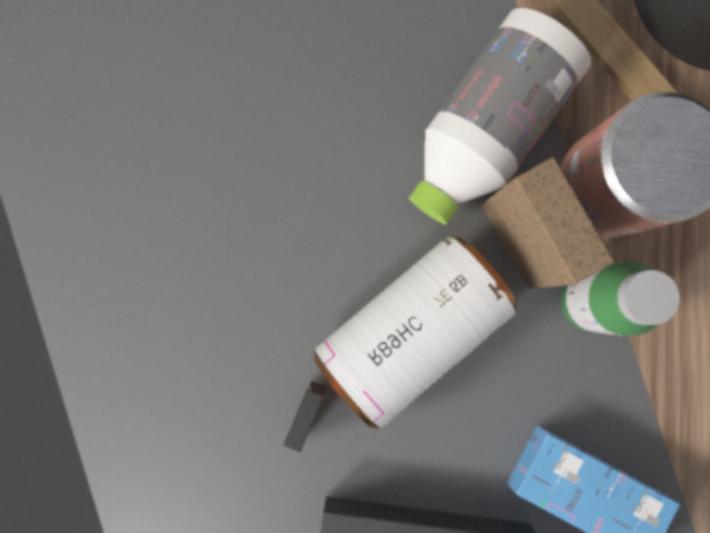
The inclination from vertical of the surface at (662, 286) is 90°.
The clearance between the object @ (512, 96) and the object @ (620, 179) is 2.3 cm.
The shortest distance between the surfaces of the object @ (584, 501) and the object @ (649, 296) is 7.2 cm.
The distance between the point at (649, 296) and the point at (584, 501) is 15.4 cm.
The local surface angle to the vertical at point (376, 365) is 87°.
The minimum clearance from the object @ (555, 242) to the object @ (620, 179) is 2.4 cm.
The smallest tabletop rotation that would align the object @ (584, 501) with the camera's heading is 59°.
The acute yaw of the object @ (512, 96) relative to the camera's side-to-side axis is 54°.
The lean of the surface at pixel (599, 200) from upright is 0°.
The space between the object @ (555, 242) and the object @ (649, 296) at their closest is 0.7 cm.
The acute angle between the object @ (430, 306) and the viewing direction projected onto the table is 52°.
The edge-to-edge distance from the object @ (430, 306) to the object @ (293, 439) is 0.8 cm.
